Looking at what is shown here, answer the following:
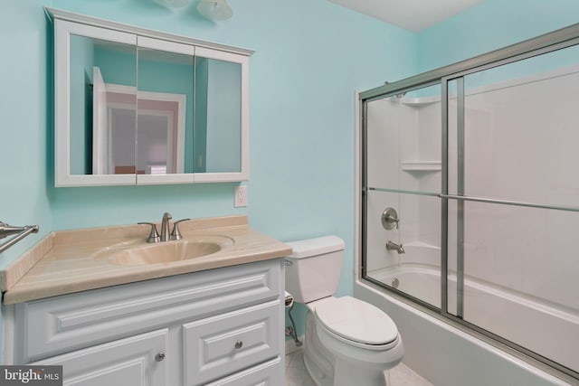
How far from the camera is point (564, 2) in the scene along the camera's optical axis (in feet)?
5.44

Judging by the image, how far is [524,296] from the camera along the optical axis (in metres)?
1.74

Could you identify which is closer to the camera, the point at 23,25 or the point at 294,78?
the point at 23,25

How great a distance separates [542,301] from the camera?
5.49 ft

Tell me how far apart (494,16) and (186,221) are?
7.95 feet

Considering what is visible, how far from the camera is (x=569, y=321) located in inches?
61.2

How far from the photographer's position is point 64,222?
51.1 inches

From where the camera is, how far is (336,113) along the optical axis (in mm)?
2029

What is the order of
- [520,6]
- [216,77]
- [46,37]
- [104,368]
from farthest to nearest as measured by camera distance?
[520,6] → [216,77] → [46,37] → [104,368]

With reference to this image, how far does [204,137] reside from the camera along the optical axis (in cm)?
153

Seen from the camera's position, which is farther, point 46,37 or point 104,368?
point 46,37

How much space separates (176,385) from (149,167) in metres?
0.94

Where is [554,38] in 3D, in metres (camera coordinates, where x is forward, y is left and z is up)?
(1.14, -1.07, 0.62)

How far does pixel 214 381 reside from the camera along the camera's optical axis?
111 centimetres

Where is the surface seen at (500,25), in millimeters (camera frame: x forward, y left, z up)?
(1922, -1428, 1131)

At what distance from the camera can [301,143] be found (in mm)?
1888

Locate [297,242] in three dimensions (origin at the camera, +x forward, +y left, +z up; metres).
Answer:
(1.79, -0.05, -0.31)

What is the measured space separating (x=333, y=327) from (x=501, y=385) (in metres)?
0.78

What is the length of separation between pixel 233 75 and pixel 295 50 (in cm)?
51

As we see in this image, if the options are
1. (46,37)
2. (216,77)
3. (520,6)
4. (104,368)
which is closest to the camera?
(104,368)

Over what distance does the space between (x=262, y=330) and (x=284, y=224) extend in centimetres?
75

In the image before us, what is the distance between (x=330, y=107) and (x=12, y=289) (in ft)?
6.02

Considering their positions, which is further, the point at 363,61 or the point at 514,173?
the point at 363,61
